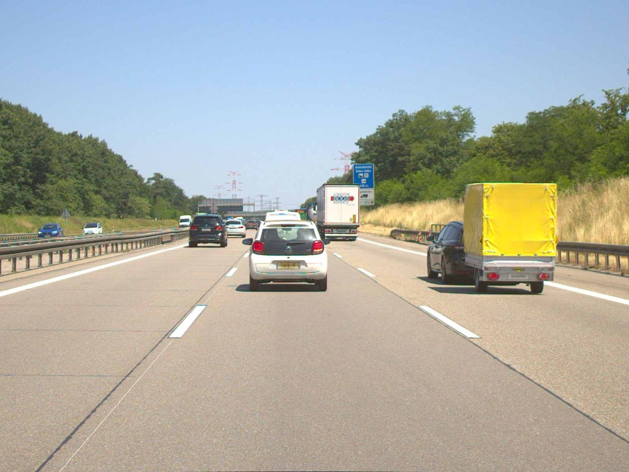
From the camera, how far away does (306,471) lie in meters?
8.23

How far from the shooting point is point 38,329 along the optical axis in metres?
18.3

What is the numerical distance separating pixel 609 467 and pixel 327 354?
7.00 m

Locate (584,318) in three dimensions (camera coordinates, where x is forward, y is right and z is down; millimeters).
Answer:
(20906, 4178, 1264)

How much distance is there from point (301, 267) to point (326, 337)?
8533 millimetres

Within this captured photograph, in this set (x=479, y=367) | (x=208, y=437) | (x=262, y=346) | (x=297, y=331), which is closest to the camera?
(x=208, y=437)

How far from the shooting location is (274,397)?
11597 millimetres

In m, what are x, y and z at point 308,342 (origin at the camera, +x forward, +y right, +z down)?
(16.73, -0.07, 1.31)

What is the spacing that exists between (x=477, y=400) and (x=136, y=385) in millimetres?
3114

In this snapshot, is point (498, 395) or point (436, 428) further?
point (498, 395)

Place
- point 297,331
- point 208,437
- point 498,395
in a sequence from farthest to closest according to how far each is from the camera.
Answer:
point 297,331 > point 498,395 > point 208,437

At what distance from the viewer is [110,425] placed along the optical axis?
9989 millimetres

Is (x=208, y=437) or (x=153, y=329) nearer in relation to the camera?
(x=208, y=437)

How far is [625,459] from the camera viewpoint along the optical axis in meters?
8.55

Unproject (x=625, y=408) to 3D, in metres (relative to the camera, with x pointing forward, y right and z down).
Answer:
(11.05, 2.54, 1.40)

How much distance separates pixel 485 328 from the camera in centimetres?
1908

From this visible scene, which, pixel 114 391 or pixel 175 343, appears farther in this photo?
pixel 175 343

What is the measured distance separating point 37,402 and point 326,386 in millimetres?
2677

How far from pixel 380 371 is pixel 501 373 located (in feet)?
3.96

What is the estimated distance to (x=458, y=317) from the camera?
822 inches

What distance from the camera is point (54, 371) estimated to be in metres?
13.3

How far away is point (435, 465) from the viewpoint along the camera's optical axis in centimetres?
851

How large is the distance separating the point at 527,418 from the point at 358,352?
529 cm
